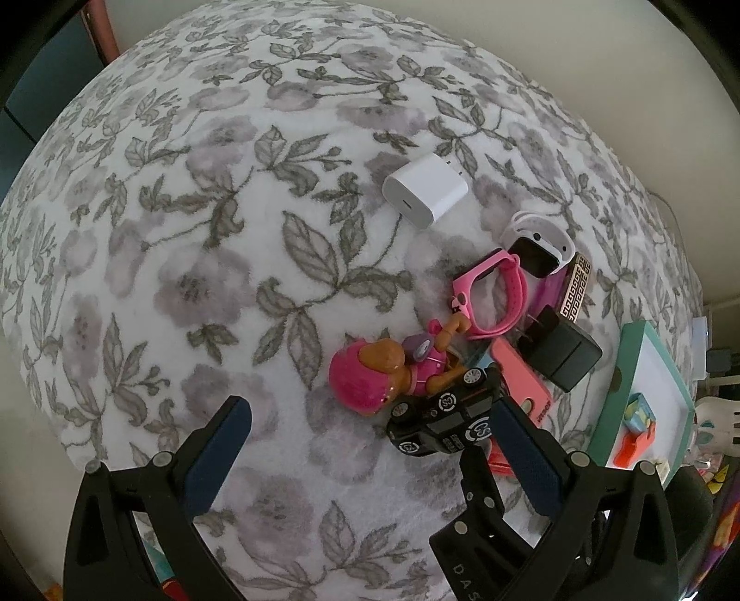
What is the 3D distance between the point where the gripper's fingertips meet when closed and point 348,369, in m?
0.02

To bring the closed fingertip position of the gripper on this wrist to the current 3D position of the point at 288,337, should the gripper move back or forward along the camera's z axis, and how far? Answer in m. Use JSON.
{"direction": "forward", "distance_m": 0.036}

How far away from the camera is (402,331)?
0.584ft

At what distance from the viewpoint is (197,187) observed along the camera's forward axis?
0.17 meters

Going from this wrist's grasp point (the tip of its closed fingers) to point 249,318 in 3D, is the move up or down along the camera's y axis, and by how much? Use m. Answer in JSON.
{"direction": "up", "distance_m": 0.034}

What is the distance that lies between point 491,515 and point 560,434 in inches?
5.08

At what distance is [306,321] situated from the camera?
17.0 cm

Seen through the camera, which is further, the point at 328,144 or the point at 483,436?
the point at 328,144

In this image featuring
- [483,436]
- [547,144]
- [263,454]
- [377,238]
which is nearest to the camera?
[483,436]

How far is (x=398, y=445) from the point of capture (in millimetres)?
155

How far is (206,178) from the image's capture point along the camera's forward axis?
173 millimetres

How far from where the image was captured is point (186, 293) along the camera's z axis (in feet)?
0.53

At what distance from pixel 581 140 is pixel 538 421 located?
37.3 cm

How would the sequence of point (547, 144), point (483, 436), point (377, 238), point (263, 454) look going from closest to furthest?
point (483, 436) → point (263, 454) → point (377, 238) → point (547, 144)

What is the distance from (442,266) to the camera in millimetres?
189

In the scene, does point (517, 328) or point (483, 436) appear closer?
point (483, 436)

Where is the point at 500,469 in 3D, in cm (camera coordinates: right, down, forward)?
(8.8, 10.2, 15.6)

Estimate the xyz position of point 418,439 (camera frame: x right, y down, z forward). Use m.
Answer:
(0.027, 0.068, 0.146)

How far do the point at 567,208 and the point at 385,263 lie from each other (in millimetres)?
207

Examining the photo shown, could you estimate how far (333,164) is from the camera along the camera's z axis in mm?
188

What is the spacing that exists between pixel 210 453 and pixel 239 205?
0.16m

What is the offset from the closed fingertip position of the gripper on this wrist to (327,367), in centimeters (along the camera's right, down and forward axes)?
(-2.5, -0.5, 3.7)

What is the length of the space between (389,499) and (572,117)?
520mm

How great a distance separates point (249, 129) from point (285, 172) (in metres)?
0.06

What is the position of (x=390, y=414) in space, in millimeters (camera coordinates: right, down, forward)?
(13, 60, 169)

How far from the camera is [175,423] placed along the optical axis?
0.15 metres

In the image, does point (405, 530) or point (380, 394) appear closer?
point (380, 394)
